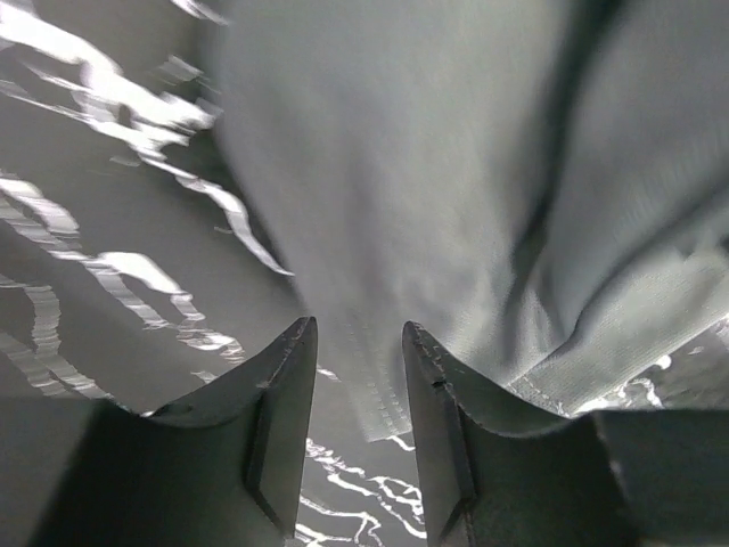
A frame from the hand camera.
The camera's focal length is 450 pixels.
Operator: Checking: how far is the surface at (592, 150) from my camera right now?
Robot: 15.0 centimeters.
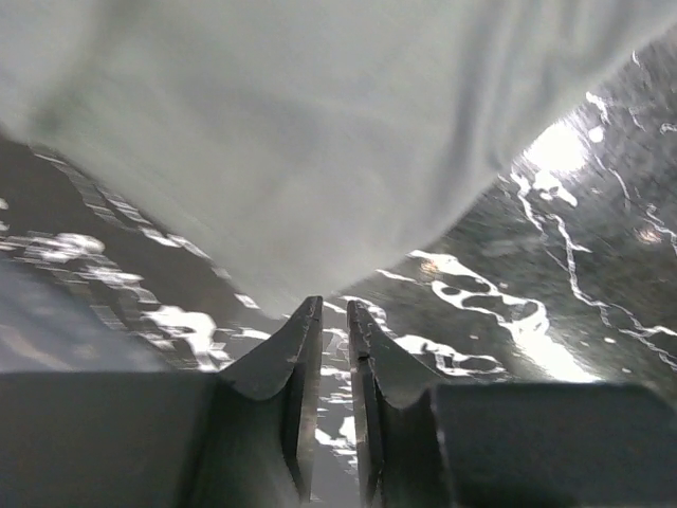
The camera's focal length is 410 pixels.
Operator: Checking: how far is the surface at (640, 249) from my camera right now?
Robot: 23.1 centimeters.
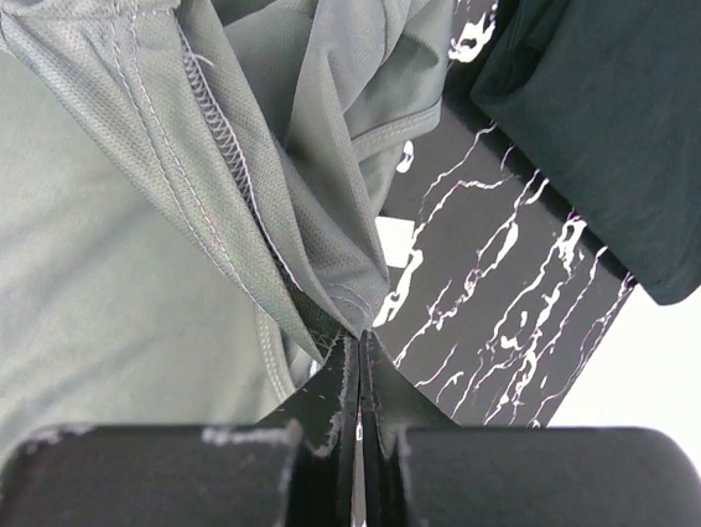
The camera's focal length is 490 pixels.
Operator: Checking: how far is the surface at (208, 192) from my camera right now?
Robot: 12.7 centimeters.
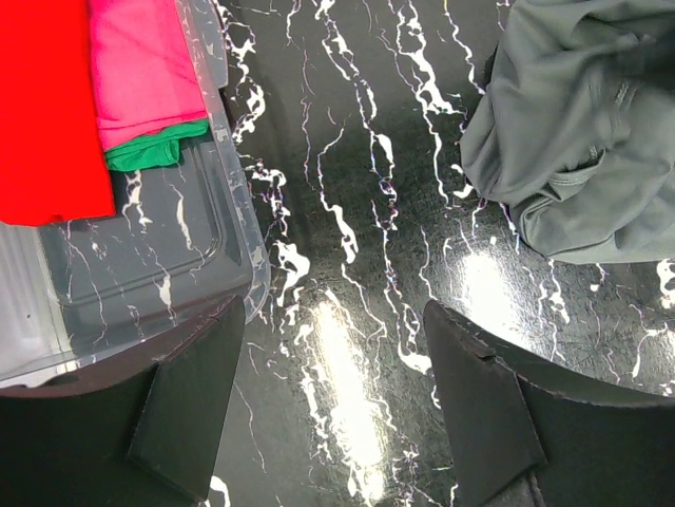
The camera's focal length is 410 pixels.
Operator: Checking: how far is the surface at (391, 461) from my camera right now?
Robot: 36.0 centimeters.
